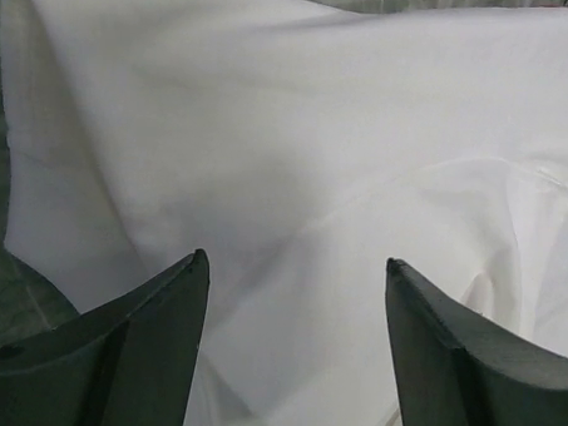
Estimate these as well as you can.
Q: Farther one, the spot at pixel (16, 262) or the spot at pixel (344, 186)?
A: the spot at pixel (344, 186)
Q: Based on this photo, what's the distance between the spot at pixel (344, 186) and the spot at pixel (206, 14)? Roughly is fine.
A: 82 millimetres
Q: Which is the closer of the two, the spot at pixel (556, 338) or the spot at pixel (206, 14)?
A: the spot at pixel (206, 14)
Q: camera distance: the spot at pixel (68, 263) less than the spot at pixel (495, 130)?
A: yes
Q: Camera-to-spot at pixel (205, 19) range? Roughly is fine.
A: 149 millimetres
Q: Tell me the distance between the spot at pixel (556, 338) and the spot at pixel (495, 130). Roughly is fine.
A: 180 millimetres
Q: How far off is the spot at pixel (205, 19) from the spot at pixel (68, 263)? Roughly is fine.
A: 83 millimetres
